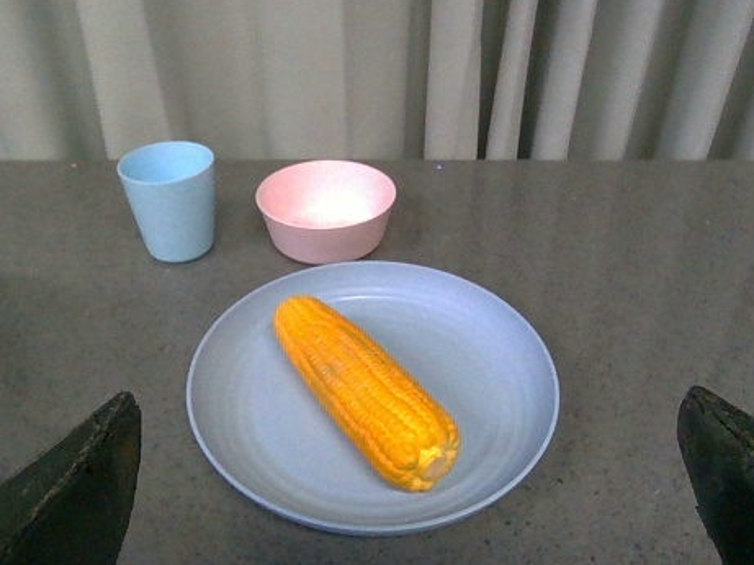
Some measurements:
Question: Tell me how far the end effector's fingertips are from the corn. In millimetres, please. A rough figure will do. Don't use digits.
Answer: two hundred sixty-nine millimetres

